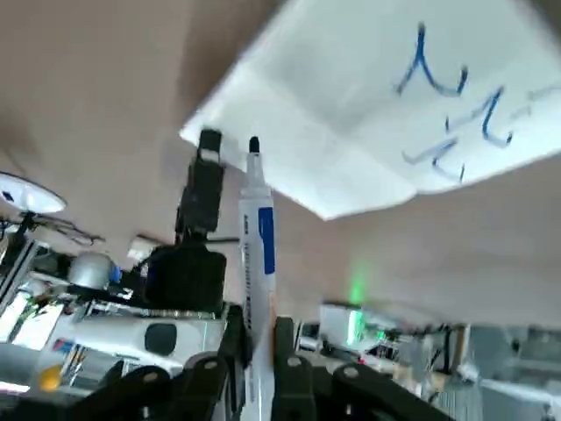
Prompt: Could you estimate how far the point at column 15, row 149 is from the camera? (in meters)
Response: 0.531 meters.

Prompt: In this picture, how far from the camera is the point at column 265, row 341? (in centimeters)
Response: 13.6 centimeters.

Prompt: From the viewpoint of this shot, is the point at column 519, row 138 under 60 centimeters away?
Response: Yes.

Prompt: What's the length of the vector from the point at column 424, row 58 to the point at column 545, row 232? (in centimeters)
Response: 28.2 centimeters.

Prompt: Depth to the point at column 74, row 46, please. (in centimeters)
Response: 28.5 centimeters.

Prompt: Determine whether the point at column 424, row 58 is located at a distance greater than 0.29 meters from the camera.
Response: No.

